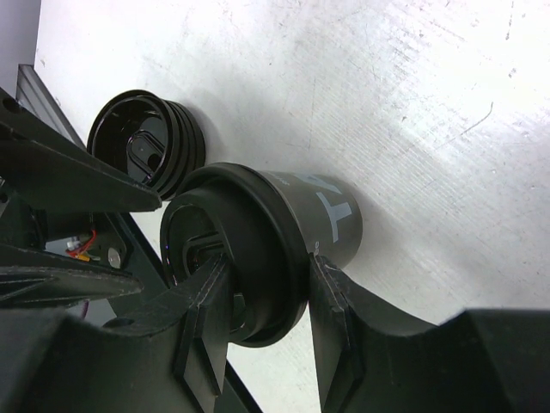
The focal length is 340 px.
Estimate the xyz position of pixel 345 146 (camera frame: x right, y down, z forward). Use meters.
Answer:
(0.047, -0.038, 0.218)

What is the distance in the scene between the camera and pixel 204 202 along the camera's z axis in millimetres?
137

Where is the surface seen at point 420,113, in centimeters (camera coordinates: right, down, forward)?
(8.2, -5.1, 18.7)

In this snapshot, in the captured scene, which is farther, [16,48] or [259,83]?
[16,48]

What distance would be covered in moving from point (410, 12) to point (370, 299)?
167mm

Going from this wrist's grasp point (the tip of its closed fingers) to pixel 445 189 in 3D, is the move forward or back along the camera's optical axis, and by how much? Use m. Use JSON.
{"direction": "forward", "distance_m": 0.036}

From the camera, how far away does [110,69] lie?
0.377 meters

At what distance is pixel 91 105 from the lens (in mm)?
418

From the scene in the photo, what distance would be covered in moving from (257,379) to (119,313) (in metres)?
0.238

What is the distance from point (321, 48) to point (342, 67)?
2.0cm

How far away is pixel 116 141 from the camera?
294 millimetres

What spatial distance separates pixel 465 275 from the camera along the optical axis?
0.186m

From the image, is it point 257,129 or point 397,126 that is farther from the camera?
point 257,129

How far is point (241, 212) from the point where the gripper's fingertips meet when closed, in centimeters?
2.4

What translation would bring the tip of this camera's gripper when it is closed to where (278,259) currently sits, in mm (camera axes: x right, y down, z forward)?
(5, 2, -17)

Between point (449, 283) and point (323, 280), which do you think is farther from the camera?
point (449, 283)

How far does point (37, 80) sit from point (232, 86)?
425 mm

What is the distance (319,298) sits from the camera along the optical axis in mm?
110

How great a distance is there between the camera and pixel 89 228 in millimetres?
437

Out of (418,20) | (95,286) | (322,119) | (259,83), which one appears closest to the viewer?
(95,286)

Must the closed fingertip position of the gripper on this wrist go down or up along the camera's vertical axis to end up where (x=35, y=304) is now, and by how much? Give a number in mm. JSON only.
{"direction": "down", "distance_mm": 27}

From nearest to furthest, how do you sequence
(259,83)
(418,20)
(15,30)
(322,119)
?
(418,20) < (322,119) < (259,83) < (15,30)

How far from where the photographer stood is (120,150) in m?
0.297

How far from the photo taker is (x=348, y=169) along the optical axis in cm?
21.9

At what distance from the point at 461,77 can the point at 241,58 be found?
0.511 feet

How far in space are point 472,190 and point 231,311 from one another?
0.139 metres

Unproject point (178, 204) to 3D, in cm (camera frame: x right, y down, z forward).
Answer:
(-4.3, 0.0, 15.2)
